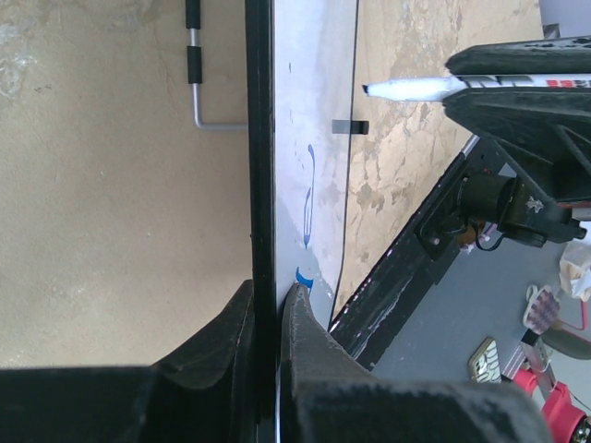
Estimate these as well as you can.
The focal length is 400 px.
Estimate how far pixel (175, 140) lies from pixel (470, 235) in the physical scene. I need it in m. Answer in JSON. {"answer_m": 0.453}
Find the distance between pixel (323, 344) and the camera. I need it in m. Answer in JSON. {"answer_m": 0.088}
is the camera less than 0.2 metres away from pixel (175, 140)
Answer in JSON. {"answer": false}
